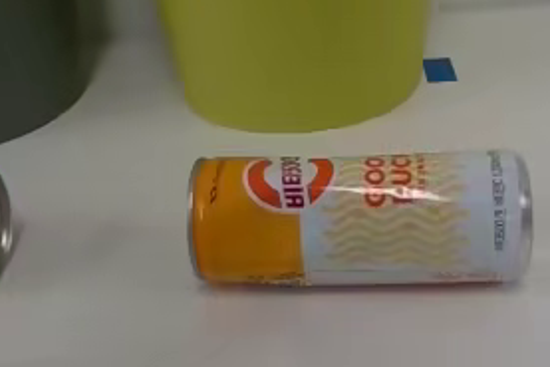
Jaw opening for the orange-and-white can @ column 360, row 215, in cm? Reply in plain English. The real-world width of the orange-and-white can @ column 360, row 215 is close to 5.2 cm.
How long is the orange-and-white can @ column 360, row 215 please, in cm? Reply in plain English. Taking its longest dimension, the orange-and-white can @ column 360, row 215 measures about 13.1 cm.
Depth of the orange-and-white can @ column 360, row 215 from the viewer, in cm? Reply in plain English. In this image, the depth of the orange-and-white can @ column 360, row 215 is roughly 29.9 cm.
